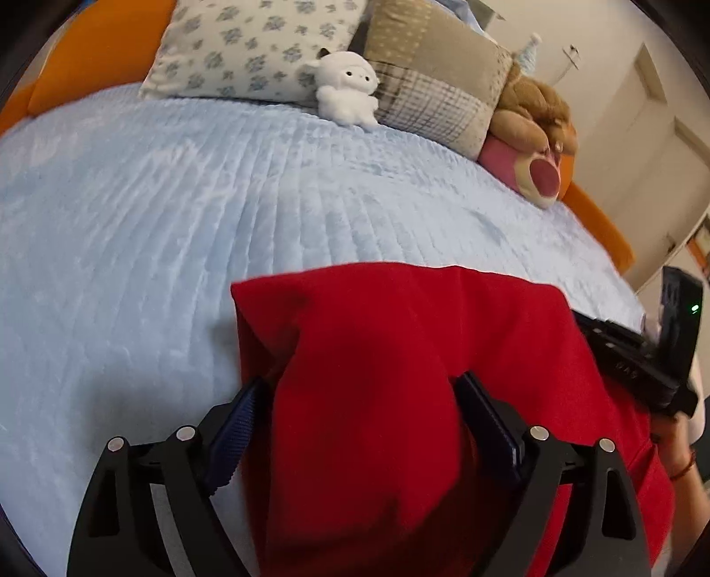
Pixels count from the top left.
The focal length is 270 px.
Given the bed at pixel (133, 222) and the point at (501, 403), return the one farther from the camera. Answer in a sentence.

Comparing how far the bed at pixel (133, 222) and the point at (501, 403) are from the camera, the farther is the bed at pixel (133, 222).

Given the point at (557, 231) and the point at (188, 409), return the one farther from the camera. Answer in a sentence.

Comparing how far the point at (557, 231) and the point at (188, 409) are from the camera, the farther is the point at (557, 231).

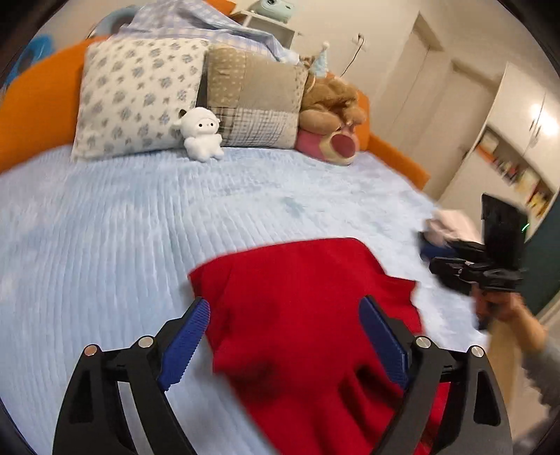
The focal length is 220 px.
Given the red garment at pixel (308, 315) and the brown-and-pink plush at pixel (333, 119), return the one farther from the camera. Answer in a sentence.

Comparing how far the red garment at pixel (308, 315) and the brown-and-pink plush at pixel (333, 119) are from the camera, the farther is the brown-and-pink plush.

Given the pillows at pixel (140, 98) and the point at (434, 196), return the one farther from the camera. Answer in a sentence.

Comparing how far the pillows at pixel (140, 98) and the point at (434, 196) are from the camera, the farther is the point at (434, 196).

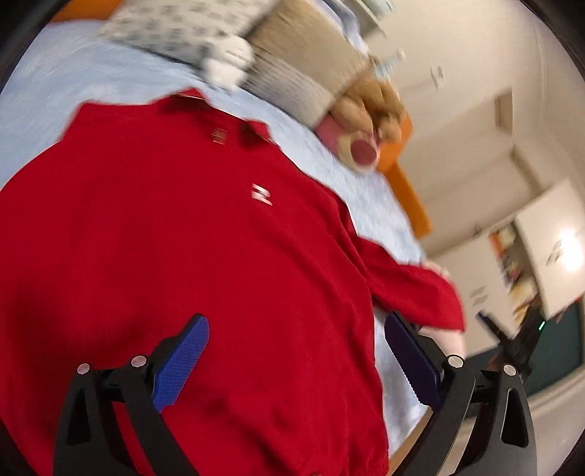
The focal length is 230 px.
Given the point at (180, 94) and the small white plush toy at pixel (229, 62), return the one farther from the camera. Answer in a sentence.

Comparing how far the point at (180, 94) and the small white plush toy at pixel (229, 62) are from the camera, the farther is the small white plush toy at pixel (229, 62).

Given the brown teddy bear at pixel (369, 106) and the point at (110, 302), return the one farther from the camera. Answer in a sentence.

Comparing how far the brown teddy bear at pixel (369, 106) and the point at (110, 302) are from the camera, the farther is the brown teddy bear at pixel (369, 106).

